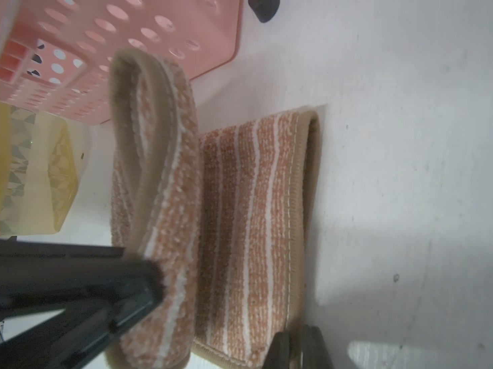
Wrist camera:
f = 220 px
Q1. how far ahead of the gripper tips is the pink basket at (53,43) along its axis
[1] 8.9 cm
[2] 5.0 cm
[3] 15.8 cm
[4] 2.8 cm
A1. [1] 8.9 cm

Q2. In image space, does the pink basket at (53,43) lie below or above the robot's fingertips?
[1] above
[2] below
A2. [1] above

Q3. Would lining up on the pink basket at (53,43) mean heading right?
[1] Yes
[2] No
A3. [2] No

